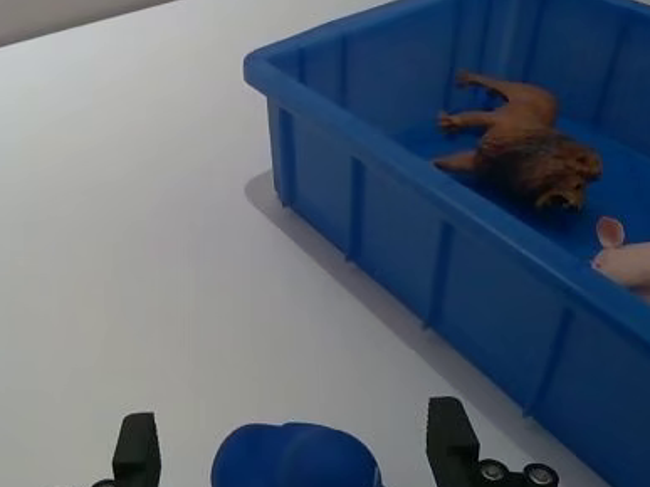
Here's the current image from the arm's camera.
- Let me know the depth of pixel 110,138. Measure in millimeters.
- It's roughly 358 mm from the lens.
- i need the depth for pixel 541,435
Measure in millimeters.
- The camera is 223 mm from pixel 541,435.
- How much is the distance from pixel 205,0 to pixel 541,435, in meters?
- Approximately 0.415 m.
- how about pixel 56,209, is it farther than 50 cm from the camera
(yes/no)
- No.
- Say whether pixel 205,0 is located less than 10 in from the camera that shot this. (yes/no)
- No.
